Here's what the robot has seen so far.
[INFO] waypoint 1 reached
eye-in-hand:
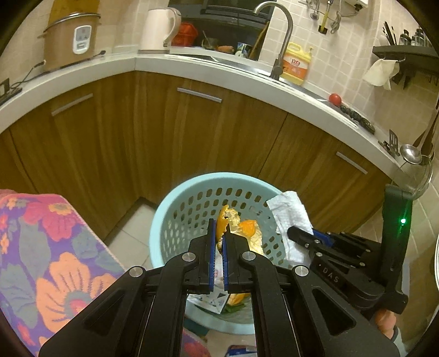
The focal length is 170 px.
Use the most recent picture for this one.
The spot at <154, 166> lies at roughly 700 mm from the camera.
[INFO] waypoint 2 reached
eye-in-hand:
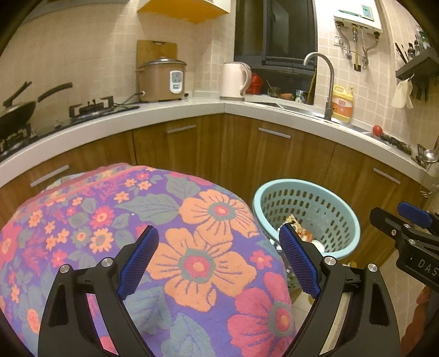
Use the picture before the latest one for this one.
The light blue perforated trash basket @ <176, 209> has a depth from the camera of 259 mm.
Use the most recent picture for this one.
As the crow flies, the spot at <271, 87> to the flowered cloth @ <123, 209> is 1290 mm.
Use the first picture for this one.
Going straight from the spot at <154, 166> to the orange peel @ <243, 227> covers 650 mm.
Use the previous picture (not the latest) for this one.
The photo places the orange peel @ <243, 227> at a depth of 135 mm.
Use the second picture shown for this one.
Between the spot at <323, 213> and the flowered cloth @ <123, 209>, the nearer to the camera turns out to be the flowered cloth @ <123, 209>.
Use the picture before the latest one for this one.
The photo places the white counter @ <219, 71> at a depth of 370 mm.
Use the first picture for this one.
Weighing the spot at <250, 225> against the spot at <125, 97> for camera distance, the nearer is the spot at <250, 225>.
